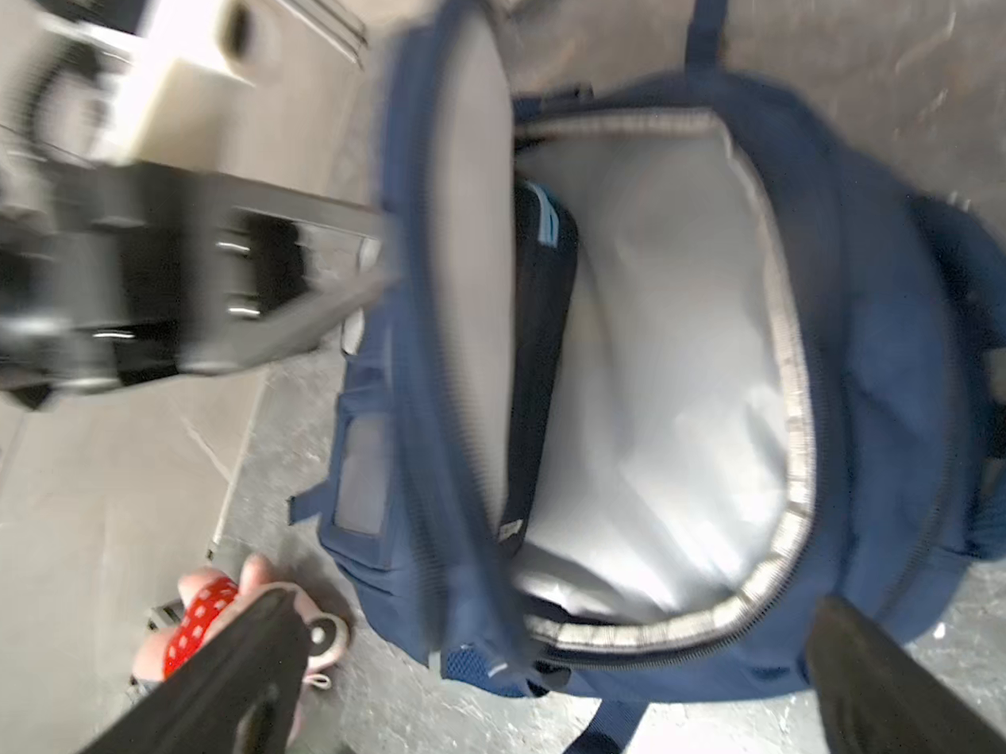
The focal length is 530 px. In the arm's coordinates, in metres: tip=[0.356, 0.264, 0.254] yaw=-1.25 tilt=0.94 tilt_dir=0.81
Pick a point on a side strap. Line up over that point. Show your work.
Side strap: at (605, 738)
Where the gripper would land: (736, 554)
Gap right in the picture ≈ -0.121 m
Gap up in the picture ≈ -0.110 m
Picture right, in the arm's axes = (cos(yaw), sin(yaw)) = (cos(-1.25), sin(-1.25)) = (0.315, -0.949)
Picture up, in the arm's axes = (-sin(yaw), cos(yaw)) = (0.949, 0.315)
Move = gap right * picture right + gap up * picture up = -0.121 * (0.315, -0.949) + (-0.110) * (0.949, 0.315) = (-0.143, 0.080) m
Target = tip + move = (0.356, 0.264) + (-0.143, 0.080) = (0.213, 0.344) m
Distance to move = sqrt((-0.143)^2 + 0.080^2) = 0.164 m
Lined up before moving (within 0.02 m)? 0.164 >= 0.02, so no
